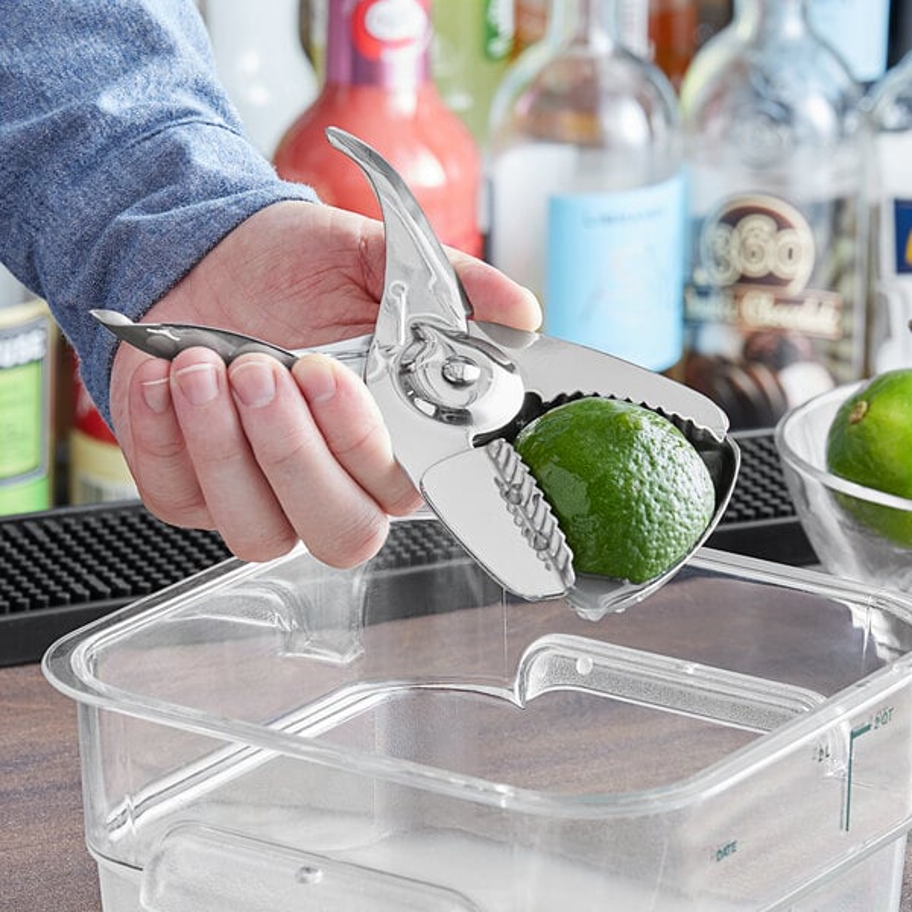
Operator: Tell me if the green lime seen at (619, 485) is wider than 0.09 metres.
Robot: no
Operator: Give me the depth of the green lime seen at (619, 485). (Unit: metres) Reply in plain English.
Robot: Relative to the camera, the green lime seen at (619, 485) sits at a depth of 0.808 metres.
